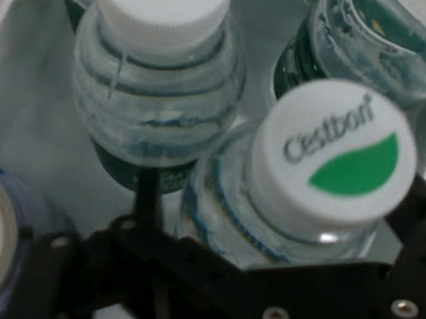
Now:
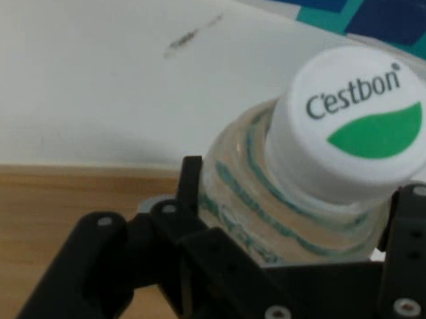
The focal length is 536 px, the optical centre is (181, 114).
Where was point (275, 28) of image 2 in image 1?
out of view
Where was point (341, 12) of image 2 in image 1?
out of view
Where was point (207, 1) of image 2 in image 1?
out of view
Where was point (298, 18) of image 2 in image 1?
out of view
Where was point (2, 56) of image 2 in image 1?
out of view
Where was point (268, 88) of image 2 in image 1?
out of view
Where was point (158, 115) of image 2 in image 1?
out of view
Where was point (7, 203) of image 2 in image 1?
out of view
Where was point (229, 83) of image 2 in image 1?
out of view
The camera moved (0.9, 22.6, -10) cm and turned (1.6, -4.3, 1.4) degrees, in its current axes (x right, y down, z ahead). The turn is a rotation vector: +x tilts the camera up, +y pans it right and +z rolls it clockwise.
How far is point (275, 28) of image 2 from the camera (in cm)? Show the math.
Same point in image 1: out of view, so can't triangulate
Estimated depth ≈ 36.1 cm
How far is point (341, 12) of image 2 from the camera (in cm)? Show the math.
Same point in image 1: out of view, so can't triangulate
Estimated depth ≈ 33.5 cm
